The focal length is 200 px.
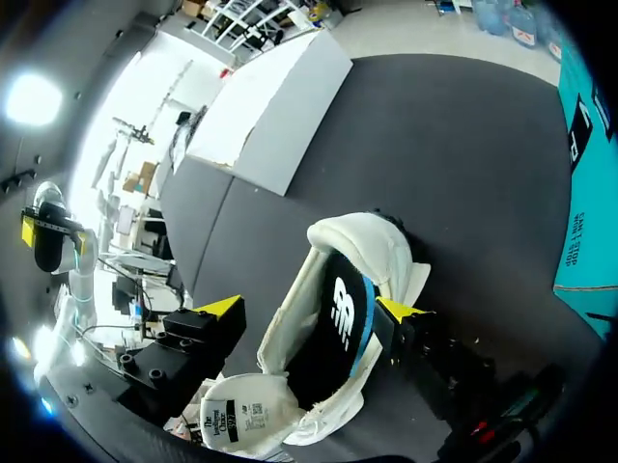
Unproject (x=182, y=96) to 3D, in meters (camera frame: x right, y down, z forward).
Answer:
(-2.534, -2.591, 2.837)

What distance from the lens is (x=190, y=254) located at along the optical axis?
0.524m

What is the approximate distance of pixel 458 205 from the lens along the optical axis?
0.159 metres

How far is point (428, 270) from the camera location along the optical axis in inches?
6.25

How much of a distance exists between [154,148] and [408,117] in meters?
4.340

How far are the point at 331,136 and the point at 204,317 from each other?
11.04 inches

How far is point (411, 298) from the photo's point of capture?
6.26 inches

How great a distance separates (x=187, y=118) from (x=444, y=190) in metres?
3.229

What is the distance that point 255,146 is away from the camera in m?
0.247

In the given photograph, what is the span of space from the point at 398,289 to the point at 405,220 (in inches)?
4.19

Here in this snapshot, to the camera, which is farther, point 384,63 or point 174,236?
point 174,236

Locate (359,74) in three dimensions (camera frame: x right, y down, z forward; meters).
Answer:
(0.084, -0.265, 0.274)

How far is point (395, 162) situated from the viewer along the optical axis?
0.690ft

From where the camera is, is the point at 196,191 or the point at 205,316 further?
the point at 196,191

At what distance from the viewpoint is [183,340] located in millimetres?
61

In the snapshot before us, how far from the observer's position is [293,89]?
0.244 meters

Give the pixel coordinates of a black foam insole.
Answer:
(334, 334)

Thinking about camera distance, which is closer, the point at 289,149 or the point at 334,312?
the point at 334,312
